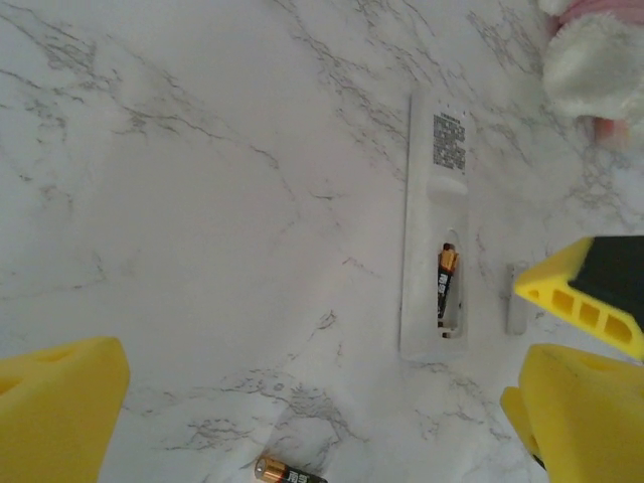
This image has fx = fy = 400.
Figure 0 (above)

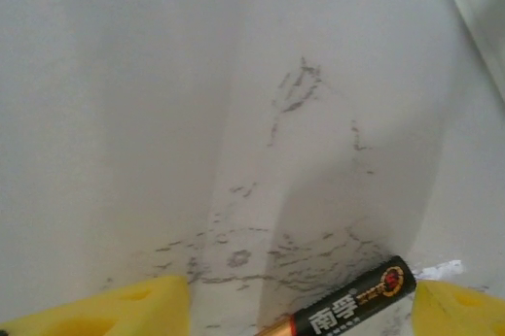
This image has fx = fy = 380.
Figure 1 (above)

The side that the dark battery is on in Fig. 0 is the right.
